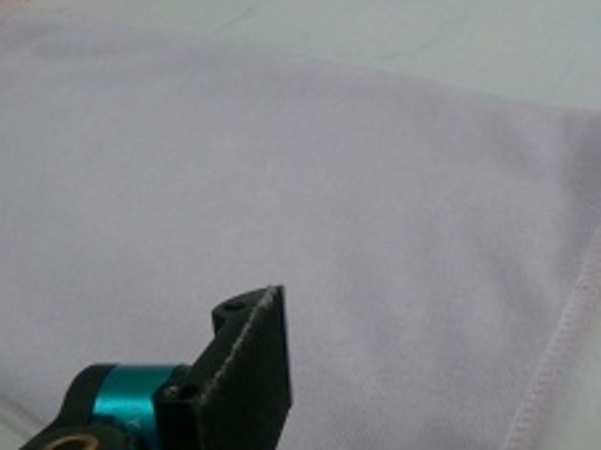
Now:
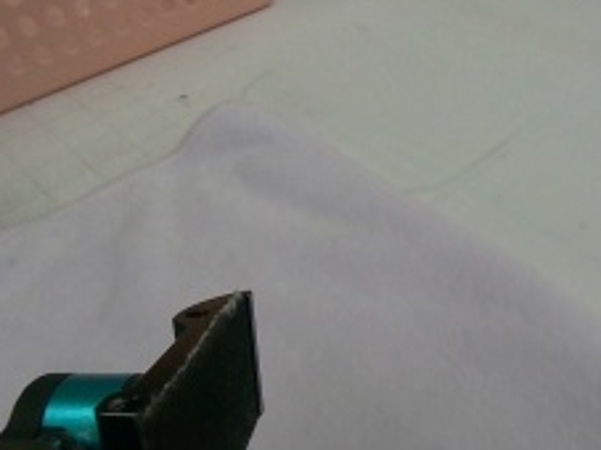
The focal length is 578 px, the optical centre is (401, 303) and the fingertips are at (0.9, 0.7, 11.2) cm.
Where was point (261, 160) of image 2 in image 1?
[53, 40]
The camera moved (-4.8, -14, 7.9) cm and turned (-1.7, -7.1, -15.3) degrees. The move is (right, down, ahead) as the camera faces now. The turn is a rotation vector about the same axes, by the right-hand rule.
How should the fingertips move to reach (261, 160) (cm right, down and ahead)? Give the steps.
In image 1: (53, 40)
Lens distortion: small
With the camera's turn undone = (53, 40) rotated by (1.7, 7.1, 15.3) degrees = (217, -36)
Parallax in y = -36 - 160 = -196 px
Pixels from centre = -36 - 303 = -339 px
Depth = (focal length * move down - pixels from centre * move ahead) / parallax = (578 * (-14) - (-339) * 7.9) / (-196) = (-8092 - (-2678.1)) / (-196) = -5413.9 / (-196) = 27.6 cm
Right of the camera = (x - centre x) * depth / focal length = (261 - 401) * 27.6 / 578 = -6.7 cm
Down from the camera = (y - centre y) * depth / focal length = (160 - 303) * 27.6 / 578 = -6.8 cm
Offset = (right, down, depth) - fingertips = (-6.7, -6.8, 27.6) - (0.9, 0.7, 11.2) = (-7.6, -7.5, 16.4) cm
Is that point where the fingertips would close? no
